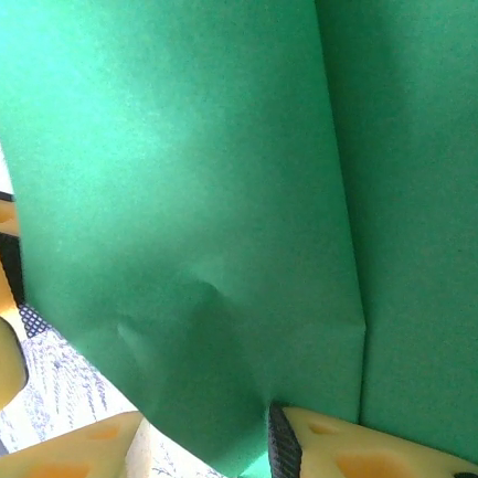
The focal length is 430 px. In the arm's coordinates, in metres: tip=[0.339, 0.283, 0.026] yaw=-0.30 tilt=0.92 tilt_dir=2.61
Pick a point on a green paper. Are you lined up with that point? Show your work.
Green paper: pixel (445, 87)
Going straight down, the gripper lands at: (215, 428)
Offset right in the picture ≈ 0.034 m
Offset up in the picture ≈ 0.066 m
Picture right, in the arm's axes = (cos(yaw), sin(yaw)) = (cos(-0.30), sin(-0.30)) = (0.955, -0.296)
Picture up, in the arm's axes = (-sin(yaw), cos(yaw)) = (0.296, 0.955)
Move = offset right * picture right + offset up * picture up = 0.034 * (0.955, -0.296) + 0.066 * (0.296, 0.955) = (0.052, 0.053) m
New position = tip + move = (0.339, 0.283) + (0.052, 0.053) = (0.391, 0.336) m
Distance to move = sqrt(0.052^2 + 0.053^2) = 0.074 m
Lined up (within 0.02 m)? 0.074 >= 0.02, so no
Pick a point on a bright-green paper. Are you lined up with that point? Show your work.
Bright-green paper: pixel (166, 127)
Going straight down, the gripper lands at: (215, 428)
Offset right in the picture ≈ 0.005 m (as if seen from straight overhead; perspective puts the point's pixel left of the landing spot)
Offset up in the picture ≈ 0.062 m
Picture right, in the arm's axes = (cos(yaw), sin(yaw)) = (cos(-0.30), sin(-0.30)) = (0.955, -0.296)
Picture up, in the arm's axes = (-sin(yaw), cos(yaw)) = (0.296, 0.955)
Move = offset right * picture right + offset up * picture up = 0.005 * (0.955, -0.296) + 0.062 * (0.296, 0.955) = (0.023, 0.058) m
New position = tip + move = (0.339, 0.283) + (0.023, 0.058) = (0.362, 0.341) m
Distance to move = sqrt(0.023^2 + 0.058^2) = 0.062 m
Lined up (within 0.02 m)? 0.062 >= 0.02, so no
